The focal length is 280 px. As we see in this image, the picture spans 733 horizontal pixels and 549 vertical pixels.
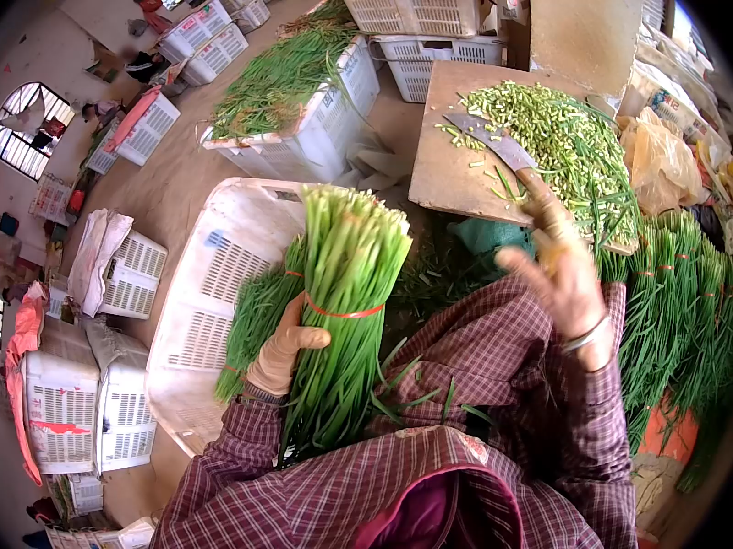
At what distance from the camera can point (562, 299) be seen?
20.3 cm

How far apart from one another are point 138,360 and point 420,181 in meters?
1.205

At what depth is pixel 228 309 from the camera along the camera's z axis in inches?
31.44

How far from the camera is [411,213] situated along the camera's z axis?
33.75 inches

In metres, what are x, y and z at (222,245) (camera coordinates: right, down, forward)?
(-0.414, -0.086, 0.737)

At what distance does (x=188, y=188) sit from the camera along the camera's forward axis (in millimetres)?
1353

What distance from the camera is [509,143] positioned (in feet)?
1.340

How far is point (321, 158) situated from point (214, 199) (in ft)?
1.106

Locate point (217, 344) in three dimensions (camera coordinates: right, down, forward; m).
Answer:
(-0.462, 0.222, 0.776)

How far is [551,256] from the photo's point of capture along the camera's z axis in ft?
0.697

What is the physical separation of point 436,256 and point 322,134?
0.502 metres

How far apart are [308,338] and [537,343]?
29.6 cm

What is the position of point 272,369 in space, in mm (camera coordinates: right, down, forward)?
(-111, 114, 311)

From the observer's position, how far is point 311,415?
312 mm

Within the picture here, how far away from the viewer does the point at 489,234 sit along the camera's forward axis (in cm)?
51.7

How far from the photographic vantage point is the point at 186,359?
66.6 cm

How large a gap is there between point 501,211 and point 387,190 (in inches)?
20.24

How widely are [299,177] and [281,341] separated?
73.5 centimetres
